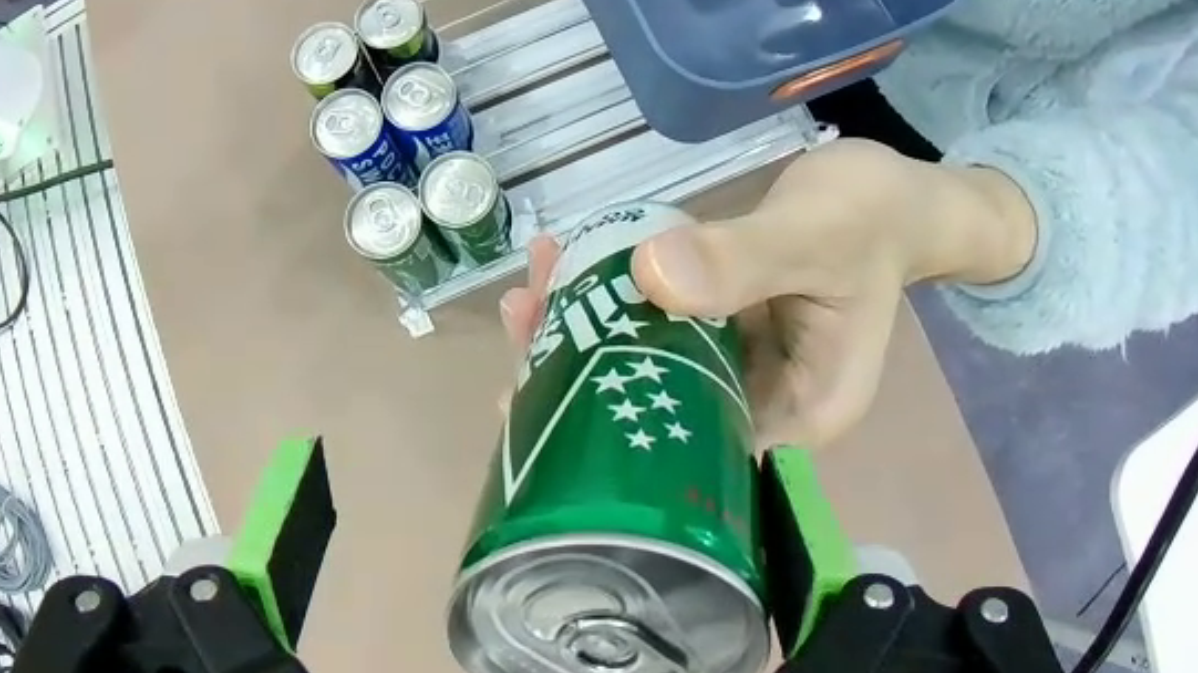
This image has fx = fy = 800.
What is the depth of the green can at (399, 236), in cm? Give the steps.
Physical size ≈ 4.4 cm
Edge pixels: (363, 258), (422, 223)
Size in the image = sqrt((422 - 363)^2 + (258 - 223)^2) = 69 px
Depth = focal length * physical size / size in the image = 800 * 4.4 / 69 = 51.0 cm
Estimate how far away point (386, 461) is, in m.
0.607
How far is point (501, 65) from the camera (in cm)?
68.1
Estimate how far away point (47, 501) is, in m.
0.748
